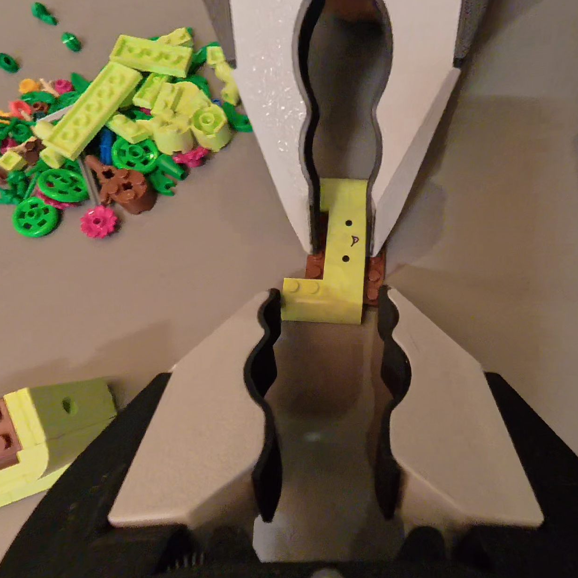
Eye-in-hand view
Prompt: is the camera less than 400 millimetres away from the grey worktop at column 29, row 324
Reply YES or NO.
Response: YES

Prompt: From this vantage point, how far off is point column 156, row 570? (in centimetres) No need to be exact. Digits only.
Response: 5

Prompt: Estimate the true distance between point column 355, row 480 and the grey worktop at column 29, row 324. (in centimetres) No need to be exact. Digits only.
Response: 15

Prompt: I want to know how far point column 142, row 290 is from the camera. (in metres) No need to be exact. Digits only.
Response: 0.17

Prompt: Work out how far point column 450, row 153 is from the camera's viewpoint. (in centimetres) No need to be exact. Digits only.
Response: 17

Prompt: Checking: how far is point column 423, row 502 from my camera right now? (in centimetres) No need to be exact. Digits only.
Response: 6

